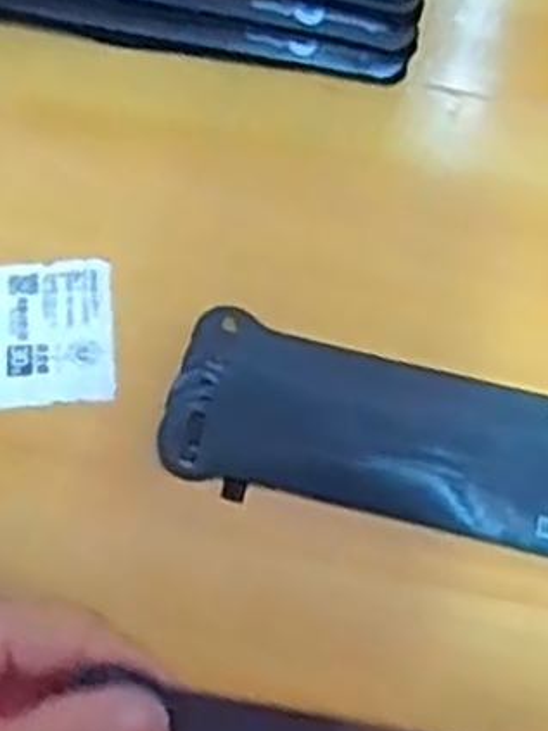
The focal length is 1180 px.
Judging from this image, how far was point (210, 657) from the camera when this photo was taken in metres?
0.422

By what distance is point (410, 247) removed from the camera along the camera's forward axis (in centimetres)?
47.4

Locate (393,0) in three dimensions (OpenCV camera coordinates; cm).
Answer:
(4.8, -14.8, 47.2)

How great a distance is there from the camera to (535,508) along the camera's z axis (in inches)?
16.74

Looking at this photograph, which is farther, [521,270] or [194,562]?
[521,270]

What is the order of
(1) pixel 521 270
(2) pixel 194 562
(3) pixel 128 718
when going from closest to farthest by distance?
1. (3) pixel 128 718
2. (2) pixel 194 562
3. (1) pixel 521 270

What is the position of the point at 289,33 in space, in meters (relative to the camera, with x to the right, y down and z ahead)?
(0.007, -0.140, 0.490)

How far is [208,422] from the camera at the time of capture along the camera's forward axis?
42.9 centimetres

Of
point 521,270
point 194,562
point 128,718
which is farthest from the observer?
point 521,270

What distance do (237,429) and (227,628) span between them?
0.227 feet

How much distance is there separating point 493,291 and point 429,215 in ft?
0.131

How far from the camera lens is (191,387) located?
43.2 cm

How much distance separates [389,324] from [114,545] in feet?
0.441

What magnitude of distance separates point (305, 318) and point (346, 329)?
16mm

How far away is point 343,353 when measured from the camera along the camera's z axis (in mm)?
453

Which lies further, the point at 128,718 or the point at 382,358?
the point at 382,358

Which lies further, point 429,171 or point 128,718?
point 429,171

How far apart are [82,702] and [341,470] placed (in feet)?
0.500

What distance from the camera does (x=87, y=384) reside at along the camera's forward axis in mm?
441

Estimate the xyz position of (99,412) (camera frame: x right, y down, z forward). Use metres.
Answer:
(-0.065, 0.017, 0.438)

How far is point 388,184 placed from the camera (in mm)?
484

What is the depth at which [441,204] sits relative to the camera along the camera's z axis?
482mm

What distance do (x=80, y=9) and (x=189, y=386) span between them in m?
0.179
